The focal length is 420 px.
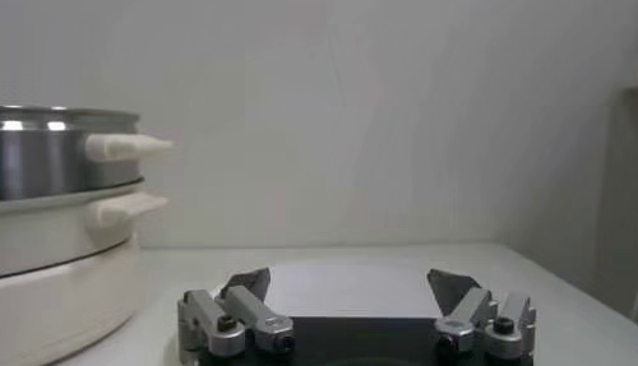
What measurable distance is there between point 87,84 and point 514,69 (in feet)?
2.404

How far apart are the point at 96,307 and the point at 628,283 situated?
2.881 ft

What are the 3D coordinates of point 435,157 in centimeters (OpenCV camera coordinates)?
(20.6, -4.5, 73.0)

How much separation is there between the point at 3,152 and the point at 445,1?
650 mm

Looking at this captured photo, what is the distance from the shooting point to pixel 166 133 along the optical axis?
72.3 centimetres

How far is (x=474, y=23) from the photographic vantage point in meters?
0.698

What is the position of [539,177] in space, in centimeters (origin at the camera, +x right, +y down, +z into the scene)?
(39.7, -0.9, 73.8)

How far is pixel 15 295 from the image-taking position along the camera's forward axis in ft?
1.103

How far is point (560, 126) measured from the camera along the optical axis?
725 mm

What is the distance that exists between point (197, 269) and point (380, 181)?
1.104 feet

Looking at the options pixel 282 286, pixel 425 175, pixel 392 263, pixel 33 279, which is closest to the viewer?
pixel 33 279

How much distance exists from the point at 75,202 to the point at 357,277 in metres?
0.358

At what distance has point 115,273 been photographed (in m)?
0.417

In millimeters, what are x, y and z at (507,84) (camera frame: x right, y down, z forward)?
(328, -171, 714)

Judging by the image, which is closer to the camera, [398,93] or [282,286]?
[282,286]

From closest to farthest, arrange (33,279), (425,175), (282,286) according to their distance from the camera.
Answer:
(33,279), (282,286), (425,175)

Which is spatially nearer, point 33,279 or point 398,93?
point 33,279

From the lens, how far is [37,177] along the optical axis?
340 mm

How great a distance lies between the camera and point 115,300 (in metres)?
0.419

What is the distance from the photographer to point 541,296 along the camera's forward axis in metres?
0.499

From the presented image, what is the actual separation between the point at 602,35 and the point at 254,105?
2.022ft

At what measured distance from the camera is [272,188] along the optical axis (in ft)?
2.414
